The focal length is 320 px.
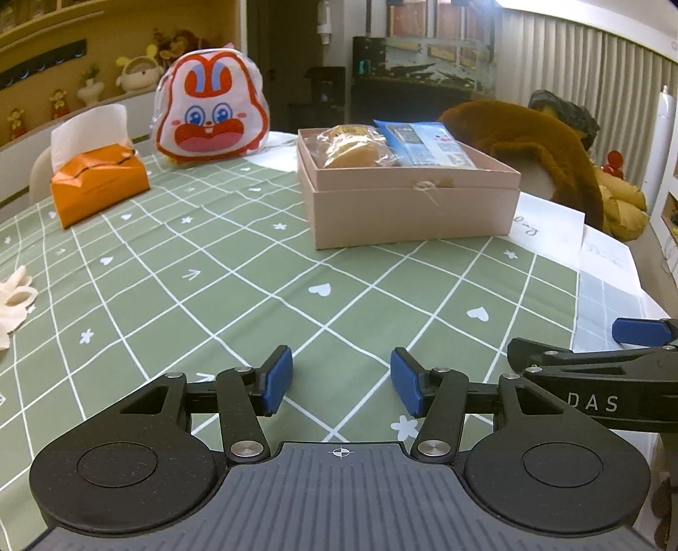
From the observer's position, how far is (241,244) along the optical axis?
26.6 cm

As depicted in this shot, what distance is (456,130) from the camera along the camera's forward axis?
0.683 m

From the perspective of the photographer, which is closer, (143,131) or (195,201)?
(195,201)

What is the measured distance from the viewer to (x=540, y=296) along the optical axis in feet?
0.691

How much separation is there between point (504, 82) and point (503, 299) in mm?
4606

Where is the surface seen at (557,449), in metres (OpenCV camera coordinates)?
(0.048, 0.038, 0.050)

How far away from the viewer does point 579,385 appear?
0.307 feet

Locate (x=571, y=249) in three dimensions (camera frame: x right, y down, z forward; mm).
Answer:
(250, -33, 275)

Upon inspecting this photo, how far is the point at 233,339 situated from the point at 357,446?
13.4 centimetres

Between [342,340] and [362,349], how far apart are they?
0.013m

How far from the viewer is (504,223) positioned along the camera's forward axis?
0.279 m

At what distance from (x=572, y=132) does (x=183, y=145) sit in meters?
0.803

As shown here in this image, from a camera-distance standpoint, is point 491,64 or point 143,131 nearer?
point 143,131

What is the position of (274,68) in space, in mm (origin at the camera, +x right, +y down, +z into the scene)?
(-596, -1934, 2393)

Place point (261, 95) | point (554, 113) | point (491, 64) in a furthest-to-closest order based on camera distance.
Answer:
point (491, 64), point (554, 113), point (261, 95)

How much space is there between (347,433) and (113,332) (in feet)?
0.553

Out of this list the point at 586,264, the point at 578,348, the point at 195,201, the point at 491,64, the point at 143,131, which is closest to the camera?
the point at 578,348

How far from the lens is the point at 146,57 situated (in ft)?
3.136

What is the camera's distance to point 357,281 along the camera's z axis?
8.81 inches

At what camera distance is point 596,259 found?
0.261 m

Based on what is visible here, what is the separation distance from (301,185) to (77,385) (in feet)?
0.949

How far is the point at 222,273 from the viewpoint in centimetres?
23.3

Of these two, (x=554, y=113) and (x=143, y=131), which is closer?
(x=143, y=131)
